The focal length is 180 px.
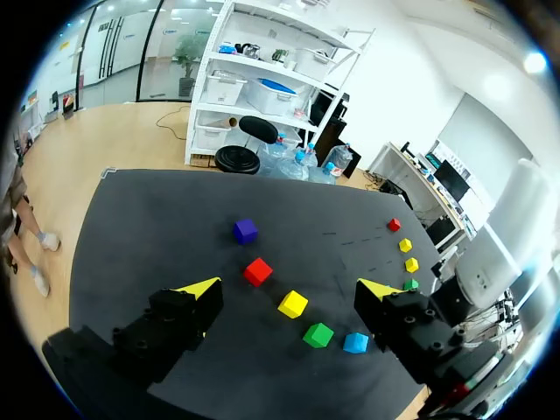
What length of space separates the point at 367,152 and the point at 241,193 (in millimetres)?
2735

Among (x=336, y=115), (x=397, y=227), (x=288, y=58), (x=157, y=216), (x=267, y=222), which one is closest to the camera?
(x=157, y=216)

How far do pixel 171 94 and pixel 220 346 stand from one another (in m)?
3.51

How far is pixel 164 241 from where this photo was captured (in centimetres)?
25.2

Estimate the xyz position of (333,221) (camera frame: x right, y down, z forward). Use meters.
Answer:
(0.116, 0.020, 0.462)

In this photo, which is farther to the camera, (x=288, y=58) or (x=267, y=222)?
(x=288, y=58)

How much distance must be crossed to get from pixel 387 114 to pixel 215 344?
9.622ft

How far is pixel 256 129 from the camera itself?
1.13m

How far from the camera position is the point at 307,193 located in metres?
0.50

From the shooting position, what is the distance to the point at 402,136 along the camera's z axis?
239.9 centimetres

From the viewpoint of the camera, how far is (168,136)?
1567mm

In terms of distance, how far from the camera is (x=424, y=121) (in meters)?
2.17

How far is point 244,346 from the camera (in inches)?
7.97

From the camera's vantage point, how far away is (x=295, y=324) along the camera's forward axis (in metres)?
0.25

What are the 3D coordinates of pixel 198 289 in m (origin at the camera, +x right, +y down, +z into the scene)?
(-0.048, 0.040, 0.083)

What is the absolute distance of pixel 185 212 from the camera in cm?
30.6

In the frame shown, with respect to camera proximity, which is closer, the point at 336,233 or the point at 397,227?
the point at 336,233

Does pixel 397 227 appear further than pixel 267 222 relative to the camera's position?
Yes

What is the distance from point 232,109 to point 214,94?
191 mm

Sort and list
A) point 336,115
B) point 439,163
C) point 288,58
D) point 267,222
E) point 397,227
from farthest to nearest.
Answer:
point 439,163 > point 336,115 > point 288,58 > point 397,227 > point 267,222

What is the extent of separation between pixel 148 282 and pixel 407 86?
313.5 cm

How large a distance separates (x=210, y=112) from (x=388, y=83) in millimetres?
2253

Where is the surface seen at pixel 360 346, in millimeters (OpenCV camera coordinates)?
(118, 218, 229)
